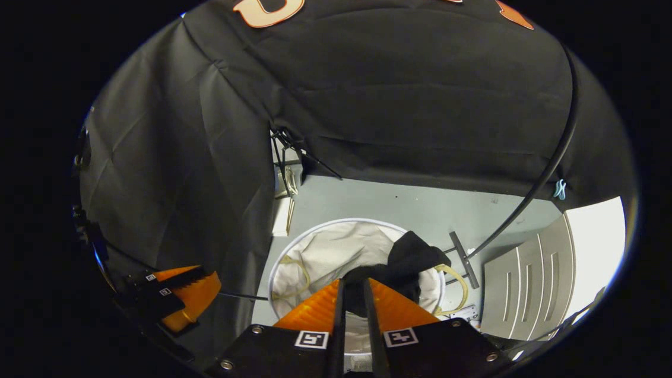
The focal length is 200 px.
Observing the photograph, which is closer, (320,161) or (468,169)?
(468,169)

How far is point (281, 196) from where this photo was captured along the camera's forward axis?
48.31 inches

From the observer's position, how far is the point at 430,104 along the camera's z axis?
59.2 cm

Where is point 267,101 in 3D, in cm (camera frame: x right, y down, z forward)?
(-34.0, -48.1, 78.9)

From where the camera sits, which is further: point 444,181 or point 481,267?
point 444,181

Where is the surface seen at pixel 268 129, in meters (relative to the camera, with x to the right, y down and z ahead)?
(-0.360, -0.360, 0.914)

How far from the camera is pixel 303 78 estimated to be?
643 millimetres

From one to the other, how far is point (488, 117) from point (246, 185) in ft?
4.143

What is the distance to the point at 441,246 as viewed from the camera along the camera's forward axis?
0.842 metres

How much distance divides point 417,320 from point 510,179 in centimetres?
114.3

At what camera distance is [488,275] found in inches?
22.22

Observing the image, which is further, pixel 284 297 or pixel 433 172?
pixel 433 172

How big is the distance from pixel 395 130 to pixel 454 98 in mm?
314

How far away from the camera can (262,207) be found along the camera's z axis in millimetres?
1090

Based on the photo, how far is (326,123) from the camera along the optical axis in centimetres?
85.6

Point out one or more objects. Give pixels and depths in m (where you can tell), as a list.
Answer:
- small metal T-piece (460, 254): 0.765 m
- hamper (336, 225): 0.548 m
- garment (409, 256)
- pale slatted panel (528, 285)
- black cable (537, 184)

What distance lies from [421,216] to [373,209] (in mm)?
281

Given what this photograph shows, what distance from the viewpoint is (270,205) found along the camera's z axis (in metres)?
1.127
